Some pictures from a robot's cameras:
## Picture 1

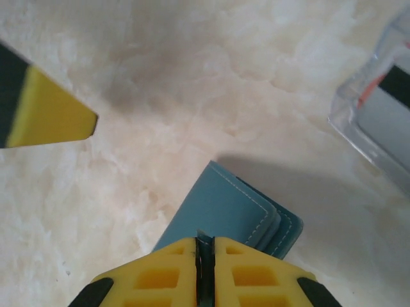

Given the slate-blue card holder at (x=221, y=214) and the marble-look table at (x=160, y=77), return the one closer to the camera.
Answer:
the slate-blue card holder
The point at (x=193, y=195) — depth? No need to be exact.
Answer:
154 mm
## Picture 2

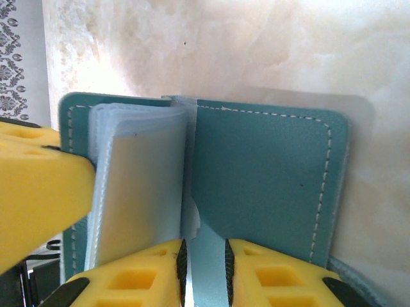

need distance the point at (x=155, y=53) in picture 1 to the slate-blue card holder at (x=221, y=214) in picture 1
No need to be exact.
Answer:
162 mm
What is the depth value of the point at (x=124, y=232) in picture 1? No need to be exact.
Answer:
195 mm
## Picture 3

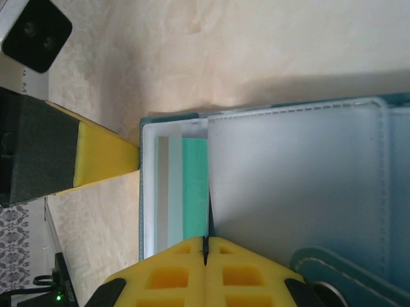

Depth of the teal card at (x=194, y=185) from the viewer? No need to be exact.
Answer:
111 mm
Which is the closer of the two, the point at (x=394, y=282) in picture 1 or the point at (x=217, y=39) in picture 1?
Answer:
the point at (x=394, y=282) in picture 1
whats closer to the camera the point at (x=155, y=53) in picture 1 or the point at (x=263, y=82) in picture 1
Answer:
the point at (x=263, y=82) in picture 1
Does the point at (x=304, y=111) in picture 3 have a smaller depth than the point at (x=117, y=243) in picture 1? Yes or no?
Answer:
yes
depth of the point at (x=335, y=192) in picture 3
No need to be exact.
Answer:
64 mm
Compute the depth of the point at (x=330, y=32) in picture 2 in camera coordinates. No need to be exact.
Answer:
65 mm
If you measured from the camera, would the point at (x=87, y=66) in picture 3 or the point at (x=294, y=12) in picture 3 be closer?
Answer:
the point at (x=294, y=12) in picture 3
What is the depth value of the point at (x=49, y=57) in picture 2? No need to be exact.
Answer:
432 mm
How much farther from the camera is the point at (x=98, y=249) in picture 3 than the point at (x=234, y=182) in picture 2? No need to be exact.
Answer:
173 mm
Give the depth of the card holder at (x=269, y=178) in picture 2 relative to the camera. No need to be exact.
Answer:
79 mm
